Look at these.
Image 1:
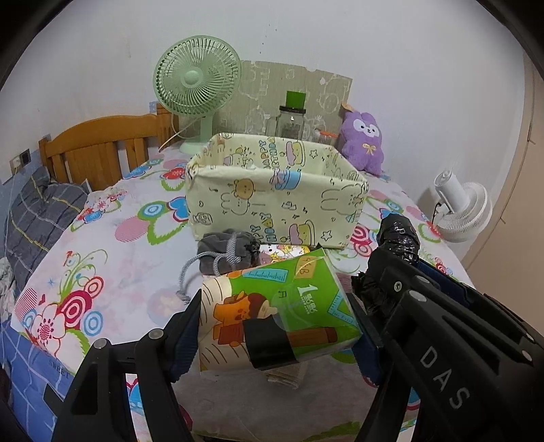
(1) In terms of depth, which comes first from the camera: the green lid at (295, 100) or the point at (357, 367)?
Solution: The point at (357, 367)
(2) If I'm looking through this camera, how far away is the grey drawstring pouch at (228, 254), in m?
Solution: ~0.169 metres
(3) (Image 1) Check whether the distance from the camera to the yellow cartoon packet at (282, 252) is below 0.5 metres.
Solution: Yes
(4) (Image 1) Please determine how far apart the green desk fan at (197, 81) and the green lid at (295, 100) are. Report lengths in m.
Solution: ~0.249 metres
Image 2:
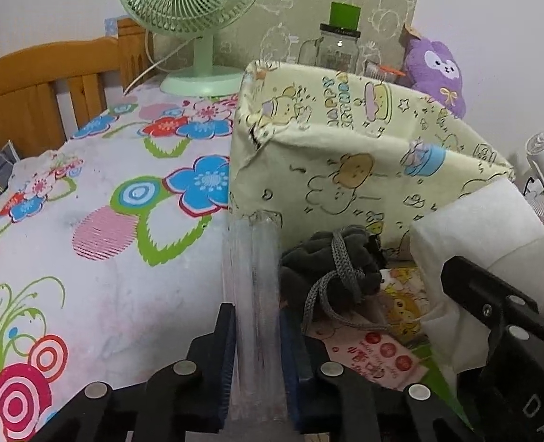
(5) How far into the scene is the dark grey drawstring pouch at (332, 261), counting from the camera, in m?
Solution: ~0.137 metres
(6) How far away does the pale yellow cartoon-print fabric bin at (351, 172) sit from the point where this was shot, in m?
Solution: ~0.146 metres
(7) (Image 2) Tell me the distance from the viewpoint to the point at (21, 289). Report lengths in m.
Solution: ~0.144 metres
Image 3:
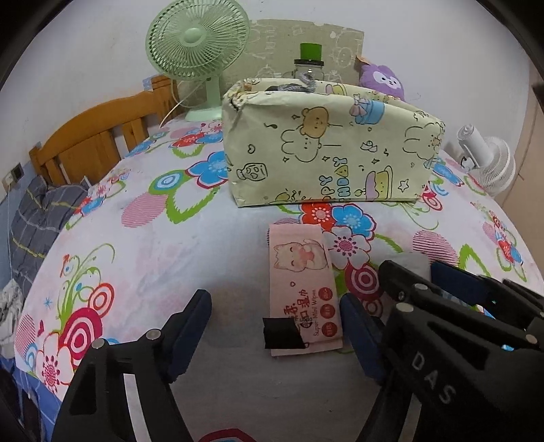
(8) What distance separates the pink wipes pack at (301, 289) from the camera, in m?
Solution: ~0.121 metres
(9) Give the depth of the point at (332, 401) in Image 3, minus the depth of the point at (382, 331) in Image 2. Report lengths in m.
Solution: -0.048 metres
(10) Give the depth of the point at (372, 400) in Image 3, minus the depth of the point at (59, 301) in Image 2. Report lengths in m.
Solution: -0.070 metres
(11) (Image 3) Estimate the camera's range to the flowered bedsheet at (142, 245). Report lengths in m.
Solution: ~0.152 metres
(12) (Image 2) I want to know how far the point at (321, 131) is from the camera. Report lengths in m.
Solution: ~0.130 metres
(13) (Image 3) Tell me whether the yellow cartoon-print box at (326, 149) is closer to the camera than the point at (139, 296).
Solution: No
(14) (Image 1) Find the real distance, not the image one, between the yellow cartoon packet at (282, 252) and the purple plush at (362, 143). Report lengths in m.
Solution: ~0.477 metres
